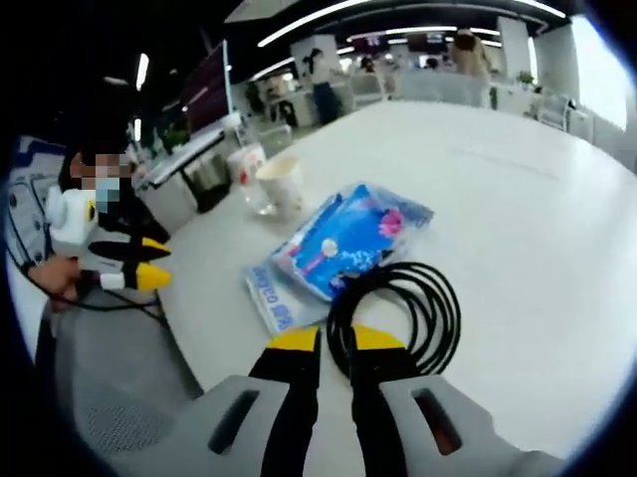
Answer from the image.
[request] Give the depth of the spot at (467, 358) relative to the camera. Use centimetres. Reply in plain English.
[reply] The distance between the lens and the spot at (467, 358) is 12.3 centimetres.
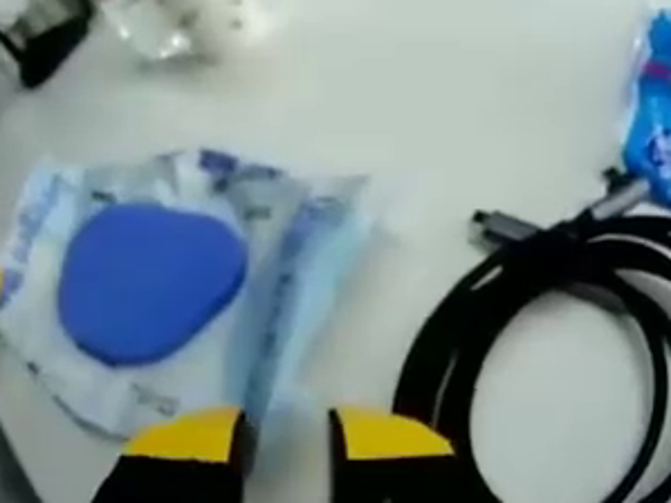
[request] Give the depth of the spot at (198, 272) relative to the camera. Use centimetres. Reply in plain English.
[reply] The distance between the lens and the spot at (198, 272) is 17.9 centimetres.
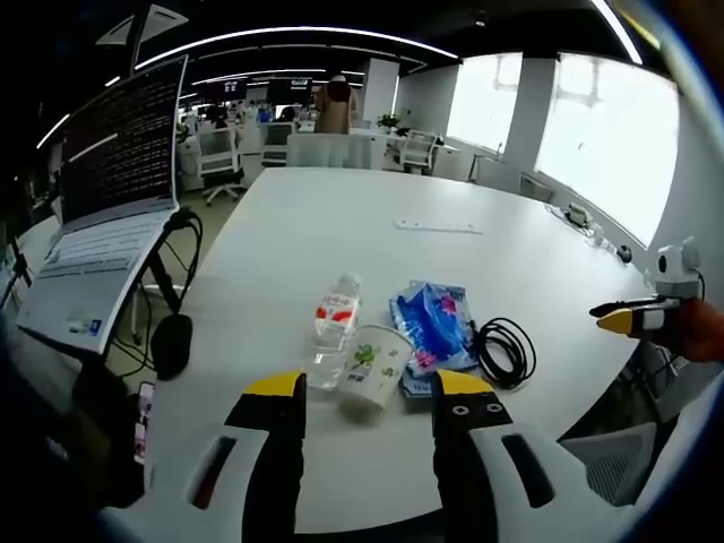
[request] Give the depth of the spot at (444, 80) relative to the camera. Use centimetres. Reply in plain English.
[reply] The distance between the lens and the spot at (444, 80) is 379.4 centimetres.
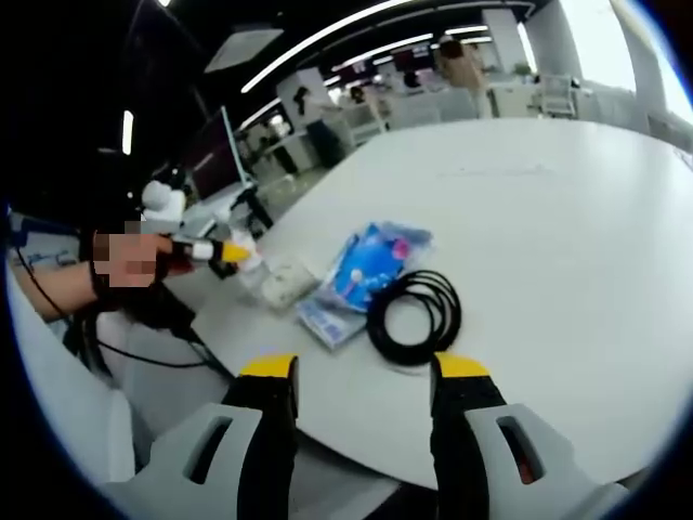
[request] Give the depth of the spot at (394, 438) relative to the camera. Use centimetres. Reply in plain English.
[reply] The distance between the lens and the spot at (394, 438) is 16.4 centimetres.
